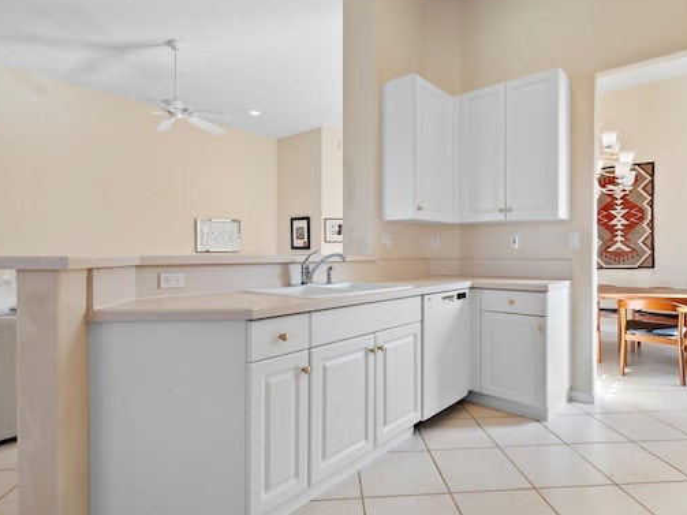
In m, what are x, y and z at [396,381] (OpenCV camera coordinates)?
(0.27, 0.63, 2.19)

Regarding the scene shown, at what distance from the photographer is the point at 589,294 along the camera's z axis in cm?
289

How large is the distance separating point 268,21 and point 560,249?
314 centimetres

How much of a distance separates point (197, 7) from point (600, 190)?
461cm

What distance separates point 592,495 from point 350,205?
2128 millimetres

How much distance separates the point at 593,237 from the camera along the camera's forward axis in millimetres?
2902

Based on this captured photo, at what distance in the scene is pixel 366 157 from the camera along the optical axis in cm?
297

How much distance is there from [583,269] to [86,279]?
288 cm

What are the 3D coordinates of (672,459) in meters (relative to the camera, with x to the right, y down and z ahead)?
(1.64, 1.00, 2.10)

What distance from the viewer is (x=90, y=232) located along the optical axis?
541 centimetres

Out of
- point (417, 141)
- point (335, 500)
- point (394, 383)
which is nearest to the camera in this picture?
point (335, 500)

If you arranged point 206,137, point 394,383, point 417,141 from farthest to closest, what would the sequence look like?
1. point 206,137
2. point 417,141
3. point 394,383

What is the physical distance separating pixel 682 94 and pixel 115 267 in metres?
5.57

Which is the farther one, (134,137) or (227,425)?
(134,137)

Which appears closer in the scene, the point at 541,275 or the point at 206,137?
the point at 541,275

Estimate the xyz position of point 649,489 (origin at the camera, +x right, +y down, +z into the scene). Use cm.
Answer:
(133, 101, 184)

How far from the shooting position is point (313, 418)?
5.71 ft

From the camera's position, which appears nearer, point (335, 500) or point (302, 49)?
point (335, 500)

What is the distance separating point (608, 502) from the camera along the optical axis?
1757mm

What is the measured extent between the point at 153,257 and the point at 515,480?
6.22ft

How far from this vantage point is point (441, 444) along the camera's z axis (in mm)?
2318

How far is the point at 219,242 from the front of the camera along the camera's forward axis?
6893 millimetres

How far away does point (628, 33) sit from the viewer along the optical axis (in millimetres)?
2807
